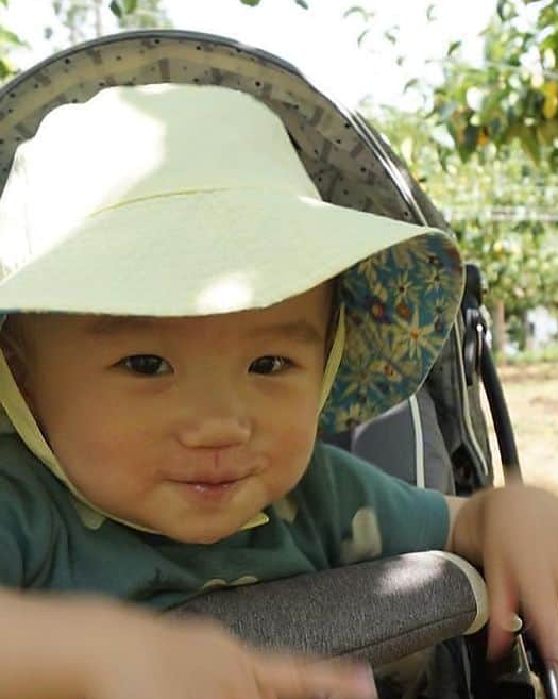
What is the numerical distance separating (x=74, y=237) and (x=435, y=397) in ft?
2.68

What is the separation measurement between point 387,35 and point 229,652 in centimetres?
534

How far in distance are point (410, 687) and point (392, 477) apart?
27cm

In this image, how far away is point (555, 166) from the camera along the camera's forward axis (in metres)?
5.57

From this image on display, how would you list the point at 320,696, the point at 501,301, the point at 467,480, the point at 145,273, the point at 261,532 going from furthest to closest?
the point at 501,301
the point at 467,480
the point at 261,532
the point at 145,273
the point at 320,696

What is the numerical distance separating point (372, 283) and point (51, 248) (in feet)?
1.43

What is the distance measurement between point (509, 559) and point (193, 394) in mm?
383

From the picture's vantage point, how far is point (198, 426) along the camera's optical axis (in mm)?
1107

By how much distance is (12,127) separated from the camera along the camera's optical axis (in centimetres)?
148

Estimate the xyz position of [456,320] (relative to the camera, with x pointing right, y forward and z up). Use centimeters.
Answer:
(24, 156, 4)

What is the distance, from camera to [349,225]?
1150mm

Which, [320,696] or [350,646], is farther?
[350,646]

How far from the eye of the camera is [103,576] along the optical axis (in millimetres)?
1199

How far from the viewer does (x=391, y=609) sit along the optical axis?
116 cm

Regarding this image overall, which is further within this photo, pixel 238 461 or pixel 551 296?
pixel 551 296

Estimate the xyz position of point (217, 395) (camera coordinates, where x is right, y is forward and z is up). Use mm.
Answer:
(-58, 1112, -43)

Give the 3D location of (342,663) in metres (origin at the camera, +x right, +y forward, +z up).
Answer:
(0.06, 1.10, -0.30)

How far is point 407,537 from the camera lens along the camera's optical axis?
1.40 metres

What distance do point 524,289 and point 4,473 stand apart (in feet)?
81.9

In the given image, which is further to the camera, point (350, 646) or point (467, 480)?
point (467, 480)

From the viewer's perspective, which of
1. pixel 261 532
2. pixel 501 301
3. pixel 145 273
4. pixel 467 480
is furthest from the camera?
pixel 501 301

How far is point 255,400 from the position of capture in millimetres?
1143

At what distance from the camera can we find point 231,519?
46.2 inches
